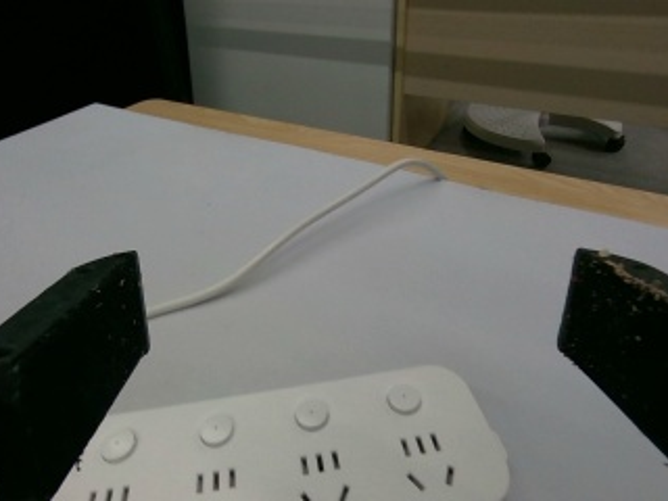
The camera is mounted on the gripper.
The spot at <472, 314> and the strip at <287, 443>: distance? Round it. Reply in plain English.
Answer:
The spot at <472, 314> and the strip at <287, 443> are 16 centimeters apart.
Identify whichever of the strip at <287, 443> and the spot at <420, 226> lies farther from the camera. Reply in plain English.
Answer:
Ranking the strip at <287, 443> and the spot at <420, 226> by depth, the farther comes out as the spot at <420, 226>.
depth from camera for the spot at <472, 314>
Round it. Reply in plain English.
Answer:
The distance between the lens and the spot at <472, 314> is 30 centimeters.
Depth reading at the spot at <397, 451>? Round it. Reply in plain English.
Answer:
From the viewpoint of this photo, the spot at <397, 451> is 19 centimeters away.
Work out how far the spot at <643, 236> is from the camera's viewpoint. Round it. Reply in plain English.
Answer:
The estimated depth of the spot at <643, 236> from the camera is 36 centimeters.
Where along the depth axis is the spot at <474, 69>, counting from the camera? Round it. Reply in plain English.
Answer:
Seen from the camera, the spot at <474, 69> lies at a depth of 105 centimeters.
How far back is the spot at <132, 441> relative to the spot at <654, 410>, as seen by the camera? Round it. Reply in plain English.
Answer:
From the viewpoint, the spot at <132, 441> is farther than the spot at <654, 410> by approximately 11 centimeters.
